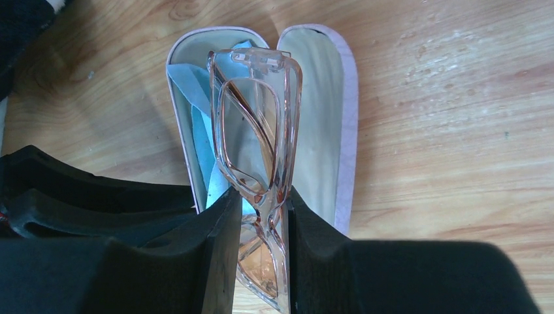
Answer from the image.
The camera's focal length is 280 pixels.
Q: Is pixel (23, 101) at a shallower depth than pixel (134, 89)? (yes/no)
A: No.
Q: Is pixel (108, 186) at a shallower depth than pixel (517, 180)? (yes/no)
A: No.
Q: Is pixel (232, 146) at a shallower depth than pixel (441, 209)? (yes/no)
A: Yes.
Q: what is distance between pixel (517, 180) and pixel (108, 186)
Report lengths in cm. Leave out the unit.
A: 25.4
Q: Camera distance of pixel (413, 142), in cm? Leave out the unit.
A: 16.8
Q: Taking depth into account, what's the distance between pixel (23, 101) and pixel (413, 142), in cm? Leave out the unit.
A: 35.2
